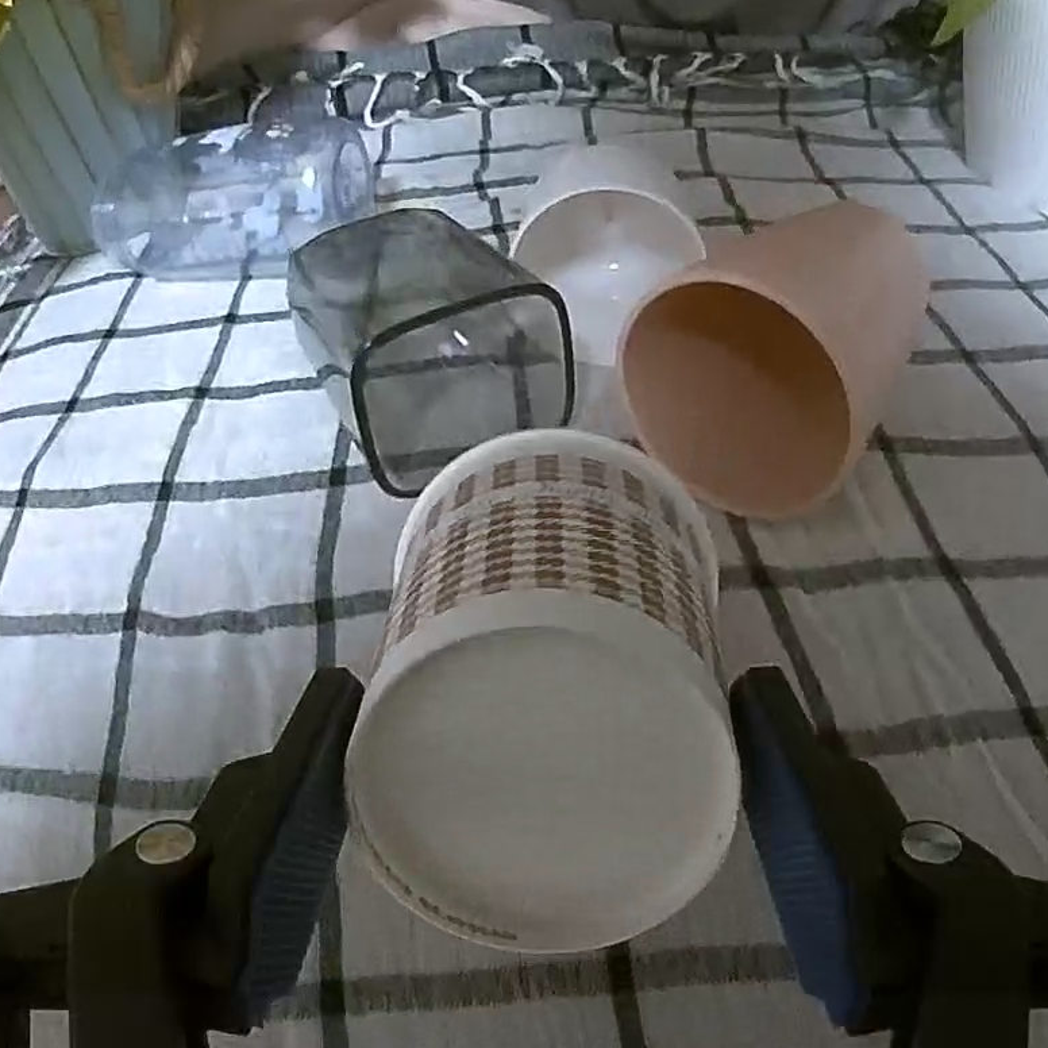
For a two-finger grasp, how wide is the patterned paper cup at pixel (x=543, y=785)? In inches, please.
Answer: 1.7 in
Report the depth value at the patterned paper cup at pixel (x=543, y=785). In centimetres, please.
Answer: 9.4 cm
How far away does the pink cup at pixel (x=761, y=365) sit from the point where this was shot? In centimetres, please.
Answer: 24.4 cm
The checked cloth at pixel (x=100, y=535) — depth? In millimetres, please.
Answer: 244 mm
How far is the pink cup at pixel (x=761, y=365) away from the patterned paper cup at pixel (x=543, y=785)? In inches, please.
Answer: 7.0 in
